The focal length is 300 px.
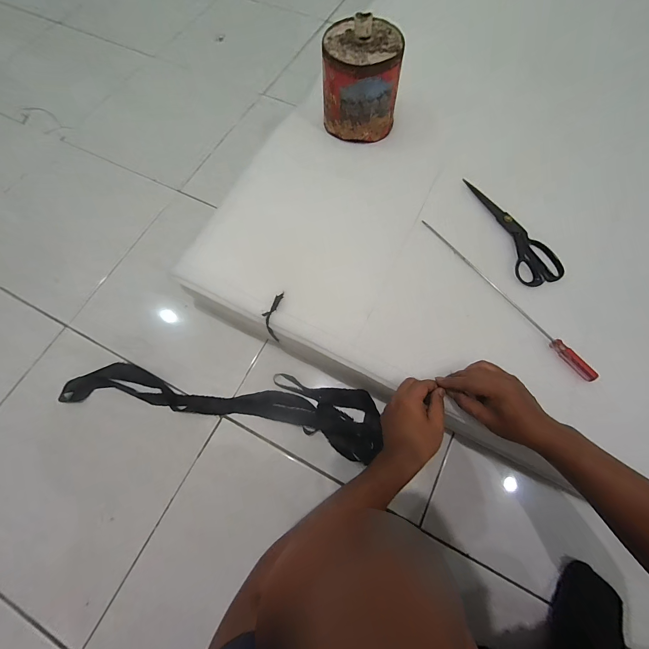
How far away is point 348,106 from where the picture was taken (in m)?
0.557

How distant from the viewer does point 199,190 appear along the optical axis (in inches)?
29.12

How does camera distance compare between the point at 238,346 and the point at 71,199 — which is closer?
the point at 238,346

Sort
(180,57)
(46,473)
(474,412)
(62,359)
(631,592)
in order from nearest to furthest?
(474,412) < (631,592) < (46,473) < (62,359) < (180,57)

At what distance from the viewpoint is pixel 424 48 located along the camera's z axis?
23.26 inches

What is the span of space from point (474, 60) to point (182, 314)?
76.5 cm

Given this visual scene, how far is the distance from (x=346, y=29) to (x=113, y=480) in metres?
0.899

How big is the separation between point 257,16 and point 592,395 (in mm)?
1373

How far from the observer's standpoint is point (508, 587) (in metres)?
0.471

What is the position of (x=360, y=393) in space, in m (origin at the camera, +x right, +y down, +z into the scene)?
(0.069, 0.131, 0.573)

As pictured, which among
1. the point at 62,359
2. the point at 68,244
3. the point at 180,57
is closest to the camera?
the point at 62,359

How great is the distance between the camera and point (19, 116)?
2.750ft

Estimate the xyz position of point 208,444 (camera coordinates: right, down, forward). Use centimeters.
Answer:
(-21.4, 22.0, 55.3)

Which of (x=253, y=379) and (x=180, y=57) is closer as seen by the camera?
(x=253, y=379)

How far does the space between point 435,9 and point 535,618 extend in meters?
1.076

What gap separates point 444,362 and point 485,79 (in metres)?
0.555

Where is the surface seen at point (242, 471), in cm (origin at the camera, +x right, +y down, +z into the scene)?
(-14.7, 26.4, 54.1)

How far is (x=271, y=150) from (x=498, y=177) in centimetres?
45.5

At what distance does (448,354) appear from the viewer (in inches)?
18.64

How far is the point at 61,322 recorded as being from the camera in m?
0.631

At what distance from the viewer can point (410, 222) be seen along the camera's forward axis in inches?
21.31

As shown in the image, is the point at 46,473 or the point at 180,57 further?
the point at 180,57

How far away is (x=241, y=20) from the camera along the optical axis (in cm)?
95.5
